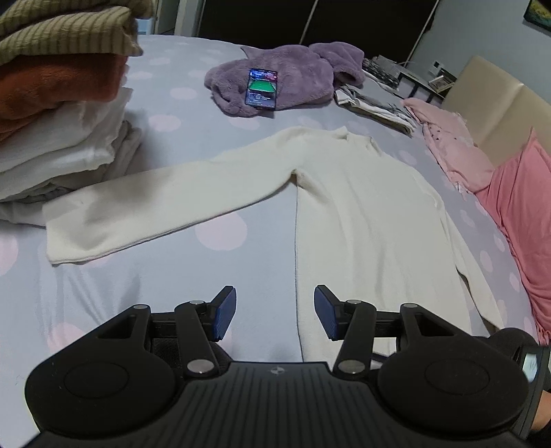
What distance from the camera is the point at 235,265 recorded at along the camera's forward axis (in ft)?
1.05

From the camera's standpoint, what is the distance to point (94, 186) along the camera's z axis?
275 mm

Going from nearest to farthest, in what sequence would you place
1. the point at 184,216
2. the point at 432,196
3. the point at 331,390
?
the point at 331,390 → the point at 184,216 → the point at 432,196

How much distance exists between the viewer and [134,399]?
4.6 centimetres

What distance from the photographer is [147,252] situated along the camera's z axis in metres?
0.29

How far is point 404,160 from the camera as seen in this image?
650mm

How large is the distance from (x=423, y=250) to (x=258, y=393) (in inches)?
19.13

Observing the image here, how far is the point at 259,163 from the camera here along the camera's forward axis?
44.5 centimetres

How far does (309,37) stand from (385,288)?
1.70 m

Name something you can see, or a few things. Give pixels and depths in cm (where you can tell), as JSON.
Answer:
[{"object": "lit phone", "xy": [261, 88], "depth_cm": 55.3}, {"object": "purple fleece", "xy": [303, 69], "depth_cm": 61.4}, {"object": "cream long-sleeved sweater", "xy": [362, 213], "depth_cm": 44.6}, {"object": "dotted light-blue bed sheet", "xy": [155, 296], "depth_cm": 26.6}, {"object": "beige headboard", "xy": [492, 114]}]

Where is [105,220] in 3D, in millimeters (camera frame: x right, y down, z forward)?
(-226, -19, 294)

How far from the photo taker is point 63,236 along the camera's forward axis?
259 millimetres

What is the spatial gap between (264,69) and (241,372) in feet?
2.27

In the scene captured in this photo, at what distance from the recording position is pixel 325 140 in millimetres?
561

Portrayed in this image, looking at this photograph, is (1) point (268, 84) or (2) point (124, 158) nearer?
(2) point (124, 158)

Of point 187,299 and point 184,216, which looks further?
point 184,216

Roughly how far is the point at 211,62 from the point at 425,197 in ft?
2.44

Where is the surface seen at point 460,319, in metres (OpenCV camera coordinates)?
(0.332, 0.152, 0.373)
